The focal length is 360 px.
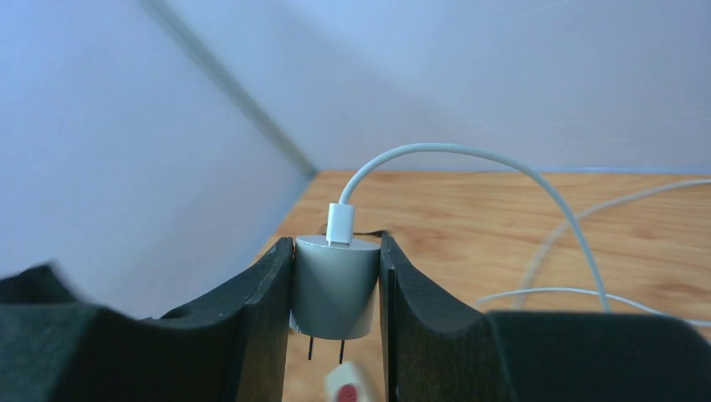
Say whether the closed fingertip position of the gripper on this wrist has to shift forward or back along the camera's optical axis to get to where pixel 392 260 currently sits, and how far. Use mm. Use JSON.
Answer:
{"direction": "back", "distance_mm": 36}

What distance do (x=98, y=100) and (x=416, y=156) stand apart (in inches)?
24.45

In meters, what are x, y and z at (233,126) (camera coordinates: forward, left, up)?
(0.850, 0.280, 0.170)

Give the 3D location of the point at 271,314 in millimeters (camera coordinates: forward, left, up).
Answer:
(95, 21, -31)

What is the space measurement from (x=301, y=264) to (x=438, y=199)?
0.522m

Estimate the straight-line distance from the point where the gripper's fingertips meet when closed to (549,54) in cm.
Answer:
37.5

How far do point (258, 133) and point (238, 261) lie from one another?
0.317m

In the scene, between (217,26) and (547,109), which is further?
(217,26)

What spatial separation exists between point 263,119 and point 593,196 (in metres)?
0.710

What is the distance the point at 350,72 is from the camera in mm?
602

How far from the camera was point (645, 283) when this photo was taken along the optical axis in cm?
35.9

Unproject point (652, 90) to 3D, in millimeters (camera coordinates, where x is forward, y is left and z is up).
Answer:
(362, -305, 111)

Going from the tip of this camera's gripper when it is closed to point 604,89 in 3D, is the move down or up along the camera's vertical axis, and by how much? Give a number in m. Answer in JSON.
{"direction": "up", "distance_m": 0.139}

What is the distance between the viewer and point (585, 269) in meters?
0.402

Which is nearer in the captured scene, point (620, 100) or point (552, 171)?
point (620, 100)

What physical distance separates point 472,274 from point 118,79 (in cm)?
74.4

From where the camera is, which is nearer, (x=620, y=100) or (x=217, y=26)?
(x=620, y=100)

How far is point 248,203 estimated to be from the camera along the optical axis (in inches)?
34.76

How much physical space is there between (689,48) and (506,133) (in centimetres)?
21.6

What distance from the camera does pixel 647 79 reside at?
0.357 meters

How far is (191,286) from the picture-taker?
814 millimetres

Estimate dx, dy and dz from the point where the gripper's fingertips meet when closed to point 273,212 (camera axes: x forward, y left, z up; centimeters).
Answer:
(77.6, 19.5, -1.5)

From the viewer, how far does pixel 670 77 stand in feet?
1.131

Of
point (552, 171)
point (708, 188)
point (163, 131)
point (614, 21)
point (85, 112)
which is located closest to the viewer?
point (614, 21)

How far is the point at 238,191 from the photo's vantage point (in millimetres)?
866

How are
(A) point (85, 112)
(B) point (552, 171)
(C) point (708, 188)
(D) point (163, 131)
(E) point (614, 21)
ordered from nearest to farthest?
(E) point (614, 21) → (C) point (708, 188) → (B) point (552, 171) → (A) point (85, 112) → (D) point (163, 131)

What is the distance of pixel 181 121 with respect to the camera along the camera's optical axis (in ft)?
2.566
